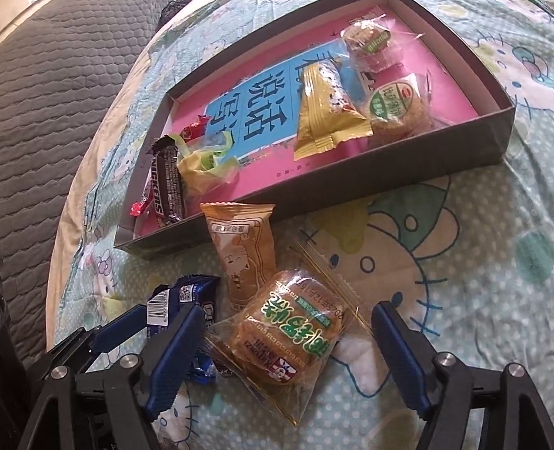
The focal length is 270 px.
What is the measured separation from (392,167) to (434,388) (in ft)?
0.31

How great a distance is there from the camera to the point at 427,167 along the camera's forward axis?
11.3cm

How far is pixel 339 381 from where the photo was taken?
0.11 metres

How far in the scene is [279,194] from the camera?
135 millimetres

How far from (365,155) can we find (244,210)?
0.06m

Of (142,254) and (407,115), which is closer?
(407,115)

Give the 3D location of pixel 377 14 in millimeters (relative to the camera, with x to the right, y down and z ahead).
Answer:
(95, -210, 189)

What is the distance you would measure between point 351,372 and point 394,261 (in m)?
0.06

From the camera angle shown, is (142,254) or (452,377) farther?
(142,254)

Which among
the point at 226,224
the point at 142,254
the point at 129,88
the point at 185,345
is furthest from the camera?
the point at 129,88

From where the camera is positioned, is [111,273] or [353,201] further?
[111,273]

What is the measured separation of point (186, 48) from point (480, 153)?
55.2 cm

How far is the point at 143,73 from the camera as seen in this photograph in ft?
1.81

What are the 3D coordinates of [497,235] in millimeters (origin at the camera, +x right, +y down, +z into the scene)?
(99, 4, 90)

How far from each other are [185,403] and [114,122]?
0.58m

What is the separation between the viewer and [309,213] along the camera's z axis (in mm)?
152

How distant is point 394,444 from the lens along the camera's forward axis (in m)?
0.08

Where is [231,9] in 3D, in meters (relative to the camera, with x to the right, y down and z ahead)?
(-0.100, -0.446, 0.413)

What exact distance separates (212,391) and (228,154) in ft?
0.58

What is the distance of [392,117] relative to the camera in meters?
0.11

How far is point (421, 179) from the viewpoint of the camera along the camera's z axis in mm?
122

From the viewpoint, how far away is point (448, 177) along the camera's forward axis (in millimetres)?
115

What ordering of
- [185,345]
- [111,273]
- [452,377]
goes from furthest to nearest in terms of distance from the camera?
[111,273]
[185,345]
[452,377]
